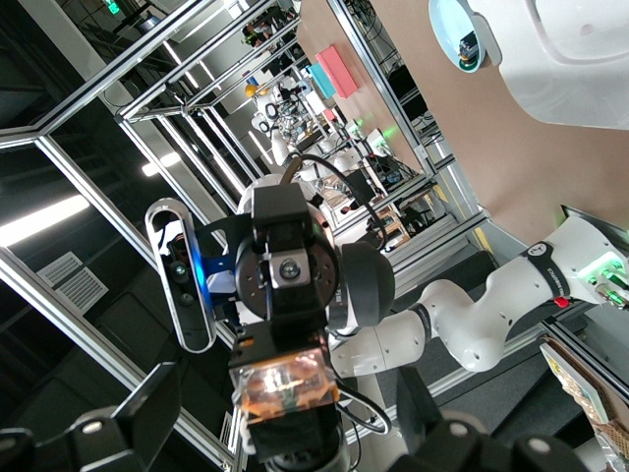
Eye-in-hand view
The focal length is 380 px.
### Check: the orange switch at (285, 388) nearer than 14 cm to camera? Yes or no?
no

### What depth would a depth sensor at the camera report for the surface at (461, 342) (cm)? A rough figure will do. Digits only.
73

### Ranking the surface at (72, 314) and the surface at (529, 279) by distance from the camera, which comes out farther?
surface at (72, 314)

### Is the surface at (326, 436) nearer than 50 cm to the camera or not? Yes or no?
yes

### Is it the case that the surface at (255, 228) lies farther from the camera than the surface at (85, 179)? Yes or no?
no

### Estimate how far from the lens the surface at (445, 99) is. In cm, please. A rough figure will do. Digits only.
115

